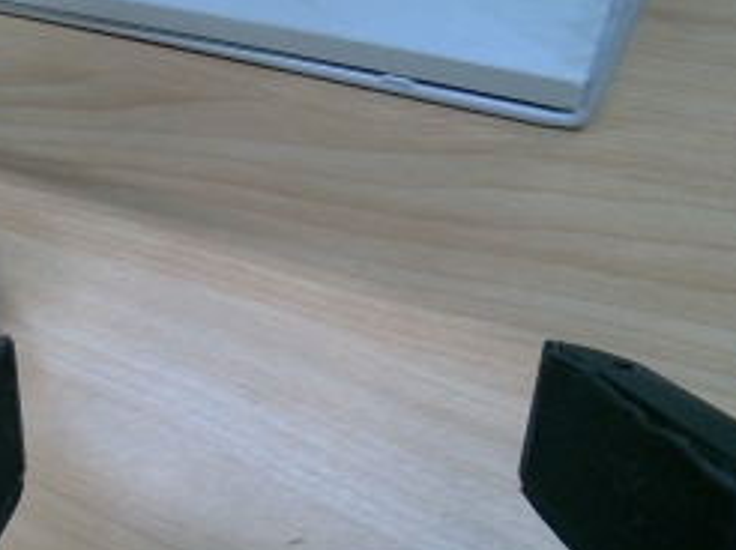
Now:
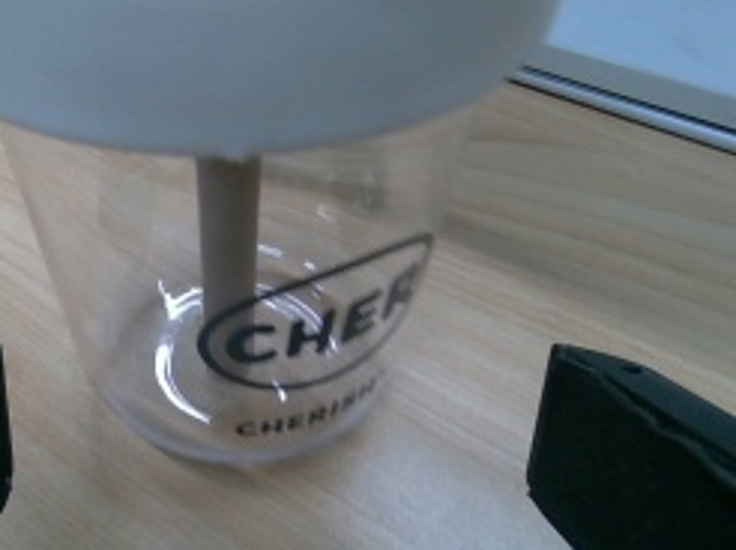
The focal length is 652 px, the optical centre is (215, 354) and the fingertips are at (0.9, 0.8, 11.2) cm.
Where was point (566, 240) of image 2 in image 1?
[193, 183]
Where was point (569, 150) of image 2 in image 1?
[212, 103]
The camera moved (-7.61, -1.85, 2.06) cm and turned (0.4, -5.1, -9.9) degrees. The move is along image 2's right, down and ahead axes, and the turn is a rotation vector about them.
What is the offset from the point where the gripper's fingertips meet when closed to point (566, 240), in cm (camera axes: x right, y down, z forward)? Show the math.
Match in image 1: (193, 183)
Lens distortion: small
Corrected for the turn = (193, 183) rotated by (-0.4, 5.1, 9.9) degrees = (280, 191)
Disparity in x = 280 - 566 = -286 px
Pixels from centre = 280 - 215 = 65 px
Depth = (focal length × move right - pixels from centre × move ahead) / disparity = (652 × (-7.61) - 65 × 2.06) / (-286) = (-4961.72 - 133.9) / (-286) = -5095.62 / (-286) = 17.8 cm
Right of the camera = (x - centre x) × depth / focal length = (566 - 215) × 17.8 / 652 = 9.6 cm
Down from the camera = (y - centre y) × depth / focal length = (240 - 354) × 17.8 / 652 = -3.1 cm
Offset = (right, down, depth) - fingertips = (9.6, -3.1, 17.8) - (0.9, 0.8, 11.2) = (8.7, -3.9, 6.6) cm
Would the fingertips close on that exact spot? no
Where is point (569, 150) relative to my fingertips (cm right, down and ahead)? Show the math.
Match in image 1: (212, 103)
Lens distortion: small
Corrected for the turn = (212, 103) rotated by (-0.4, 5.1, 9.9) degrees = (313, 115)
Disparity in x = 313 - 569 = -256 px
Pixels from centre = 313 - 215 = 98 px
Depth = (focal length × move right - pixels from centre × move ahead) / disparity = (652 × (-7.61) - 98 × 2.06) / (-256) = (-4961.72 - 201.88) / (-256) = -5163.6 / (-256) = 20.2 cm
Right of the camera ≈ 11.1 cm
Down from the camera ≈ -6.4 cm
Offset = (right, down, depth) - fingertips = (11.1, -6.4, 20.2) - (0.9, 0.8, 11.2) = (10.2, -7.2, 9.0) cm
Would the fingertips close on that exact spot? no
